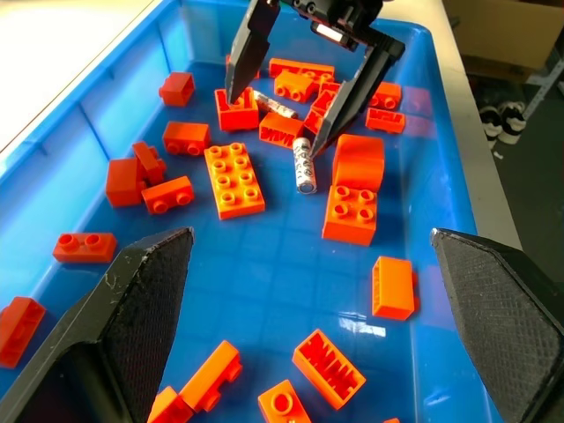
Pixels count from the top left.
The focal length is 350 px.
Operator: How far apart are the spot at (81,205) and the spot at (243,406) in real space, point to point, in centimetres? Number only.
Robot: 14.9
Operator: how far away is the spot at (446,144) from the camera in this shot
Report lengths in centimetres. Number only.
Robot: 19.7
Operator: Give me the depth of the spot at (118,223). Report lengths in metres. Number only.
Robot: 0.214
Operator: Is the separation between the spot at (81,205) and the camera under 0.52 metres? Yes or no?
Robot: Yes.
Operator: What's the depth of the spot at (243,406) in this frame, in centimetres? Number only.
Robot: 15.6
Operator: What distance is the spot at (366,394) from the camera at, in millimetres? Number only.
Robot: 162
